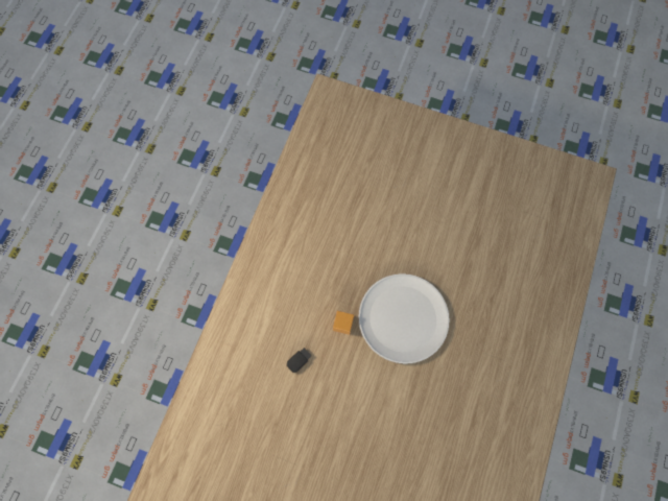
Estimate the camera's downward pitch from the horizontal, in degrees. 72 deg
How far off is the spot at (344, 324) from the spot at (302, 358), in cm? 9cm
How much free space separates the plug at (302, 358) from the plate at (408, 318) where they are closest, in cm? 9cm
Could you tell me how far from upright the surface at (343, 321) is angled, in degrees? 90 deg
